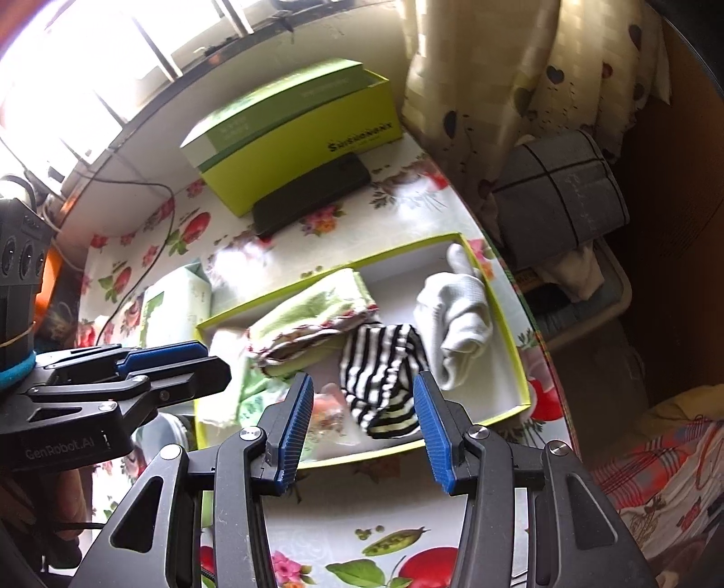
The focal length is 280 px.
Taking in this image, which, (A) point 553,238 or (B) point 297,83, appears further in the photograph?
(A) point 553,238

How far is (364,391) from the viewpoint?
0.195m

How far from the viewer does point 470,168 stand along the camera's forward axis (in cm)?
37.5

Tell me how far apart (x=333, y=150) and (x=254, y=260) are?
18.3 centimetres

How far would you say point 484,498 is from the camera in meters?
0.050

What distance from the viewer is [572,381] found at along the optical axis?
0.506 metres

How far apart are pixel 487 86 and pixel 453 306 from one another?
319 millimetres

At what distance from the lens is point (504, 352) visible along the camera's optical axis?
0.189 m

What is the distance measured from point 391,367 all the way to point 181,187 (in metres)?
0.568

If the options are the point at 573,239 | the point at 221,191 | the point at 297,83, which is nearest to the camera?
the point at 297,83

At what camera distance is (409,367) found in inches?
7.85

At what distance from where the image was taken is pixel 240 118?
0.249 metres

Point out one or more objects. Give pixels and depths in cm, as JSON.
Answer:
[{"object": "white sock", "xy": [462, 317], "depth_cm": 17.6}, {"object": "black phone", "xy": [312, 199], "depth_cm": 32.3}, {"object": "black-and-white striped sock", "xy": [385, 376], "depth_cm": 19.5}, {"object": "green box", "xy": [294, 131], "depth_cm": 29.1}]

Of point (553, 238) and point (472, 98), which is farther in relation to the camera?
point (553, 238)

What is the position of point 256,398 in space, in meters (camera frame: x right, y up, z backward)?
(-0.096, -0.083, -0.232)

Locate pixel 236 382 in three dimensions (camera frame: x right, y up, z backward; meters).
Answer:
(-0.116, -0.070, -0.234)

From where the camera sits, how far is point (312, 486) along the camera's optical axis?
0.201 metres

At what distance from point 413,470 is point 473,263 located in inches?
6.72
